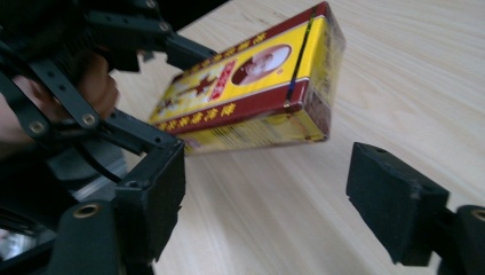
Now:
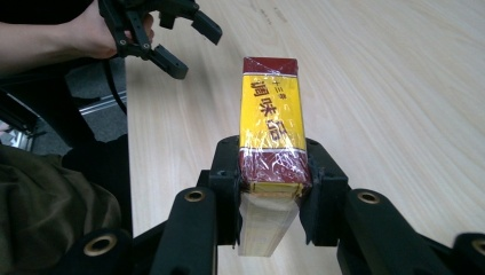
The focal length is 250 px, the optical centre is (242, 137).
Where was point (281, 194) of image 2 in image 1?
moved
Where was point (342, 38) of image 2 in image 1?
[374, 16]
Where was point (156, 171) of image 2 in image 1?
[194, 262]
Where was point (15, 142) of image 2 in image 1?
[18, 248]
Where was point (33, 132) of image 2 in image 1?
[35, 230]
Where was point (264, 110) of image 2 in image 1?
moved
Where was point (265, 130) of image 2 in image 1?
moved
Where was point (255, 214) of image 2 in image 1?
moved
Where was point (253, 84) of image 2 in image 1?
moved
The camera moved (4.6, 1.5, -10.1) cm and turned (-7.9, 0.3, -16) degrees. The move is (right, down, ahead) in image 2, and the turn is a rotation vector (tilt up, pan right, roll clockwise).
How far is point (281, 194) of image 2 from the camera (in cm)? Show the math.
In image 1: it moved, so can't triangulate
Depth ≈ 8.0 cm
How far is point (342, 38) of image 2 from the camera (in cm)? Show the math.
In image 1: (374, 16)
Lens distortion: small
Corrected for the turn = (374, 16) rotated by (7.9, -0.3, 16) degrees = (416, 16)
Parallax in x = 416 − 342 = 74 px
Pixels from centre = 416 − 242 = 174 px
Depth = (focal length × move right − pixels from centre × move ahead) ÷ parallax = (250 × 4.6 − 174 × (-10.1)) ÷ 74 = (1150 − (-1757.4)) ÷ 74 = 2907.4 ÷ 74 = 39.3 cm
